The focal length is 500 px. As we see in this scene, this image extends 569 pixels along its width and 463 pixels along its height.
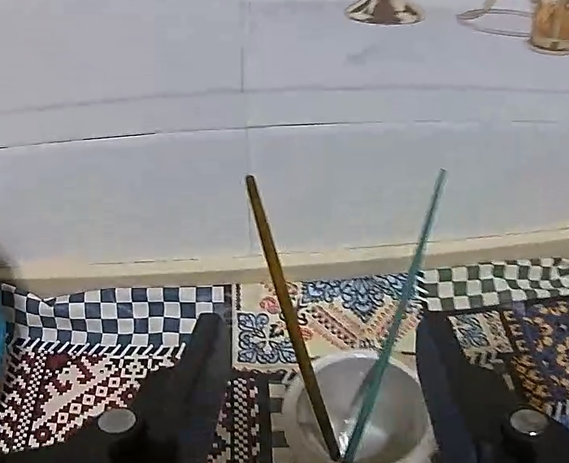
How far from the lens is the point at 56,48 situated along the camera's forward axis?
0.305 meters

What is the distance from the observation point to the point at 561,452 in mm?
72

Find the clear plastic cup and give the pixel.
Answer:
(362, 433)

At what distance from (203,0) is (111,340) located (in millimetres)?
294

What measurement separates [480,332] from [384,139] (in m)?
0.197

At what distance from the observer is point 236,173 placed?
388 mm

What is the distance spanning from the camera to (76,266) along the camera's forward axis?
43.3 cm

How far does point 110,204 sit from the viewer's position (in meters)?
0.396

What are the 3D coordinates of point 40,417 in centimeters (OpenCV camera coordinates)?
(-20.3, 15.4, 35.7)

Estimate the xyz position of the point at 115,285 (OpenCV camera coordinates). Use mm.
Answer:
(-152, 49, 433)

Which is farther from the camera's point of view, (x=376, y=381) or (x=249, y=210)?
(x=249, y=210)

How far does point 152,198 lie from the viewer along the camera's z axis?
15.61 inches

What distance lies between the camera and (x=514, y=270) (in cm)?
46.1

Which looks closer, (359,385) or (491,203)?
(359,385)

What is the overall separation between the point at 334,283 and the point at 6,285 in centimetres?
30.5

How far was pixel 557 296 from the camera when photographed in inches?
17.62

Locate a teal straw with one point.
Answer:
[402, 312]

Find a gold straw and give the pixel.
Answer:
(288, 312)

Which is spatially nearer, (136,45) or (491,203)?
(136,45)

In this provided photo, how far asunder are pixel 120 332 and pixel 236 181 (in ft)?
0.569
